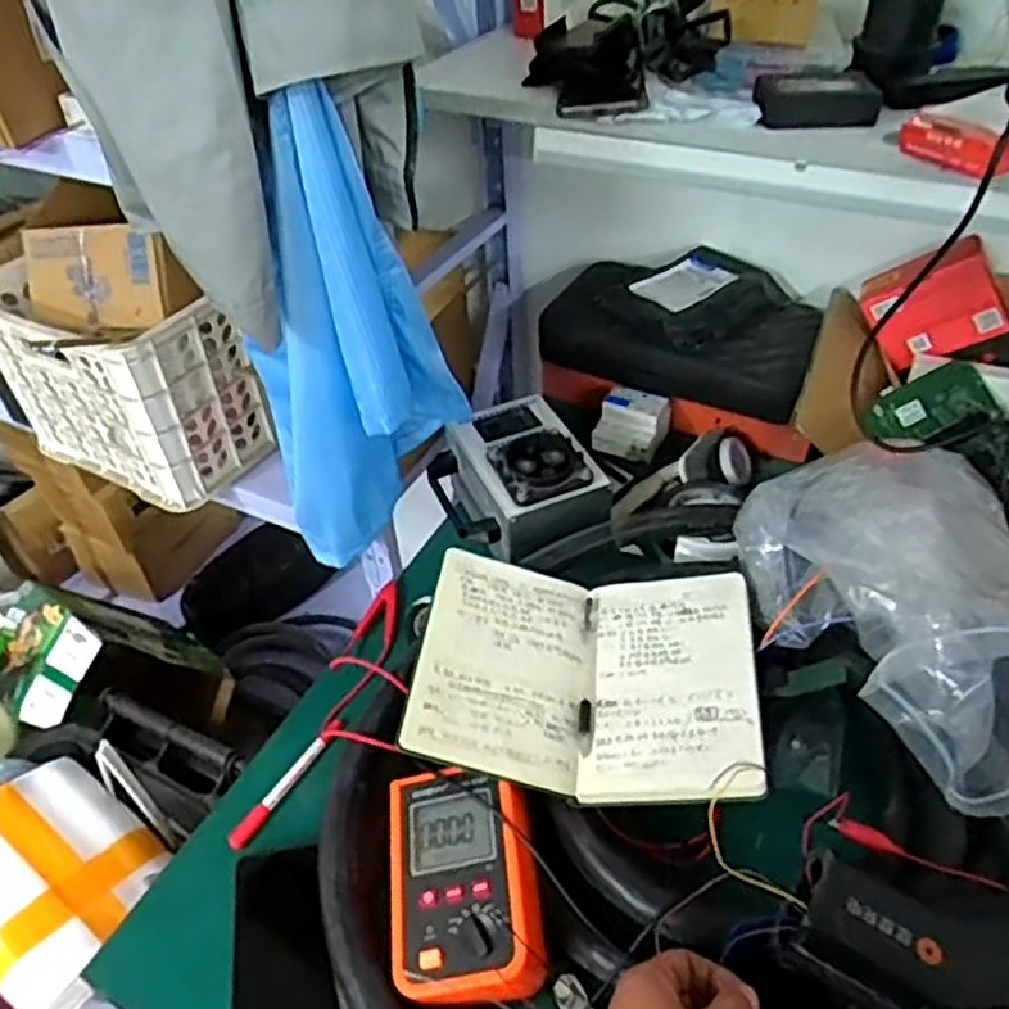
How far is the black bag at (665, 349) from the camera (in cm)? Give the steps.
Endpoints: (551, 299), (807, 372)
Physical size ≈ 32.9 cm
Size in the image = sqrt((807 - 551)^2 + (372 - 299)^2) = 266 px
Focal length ≈ 850 px
Depth = focal length * physical size / size in the image = 850 * 32.9 / 266 = 105.1 cm
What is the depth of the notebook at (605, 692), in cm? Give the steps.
Endpoints: (412, 678), (760, 706)
Physical size ≈ 29.3 cm
Size in the image = sqrt((760 - 412)^2 + (706 - 678)^2) = 349 px
Depth = focal length * physical size / size in the image = 850 * 29.3 / 349 = 71.4 cm
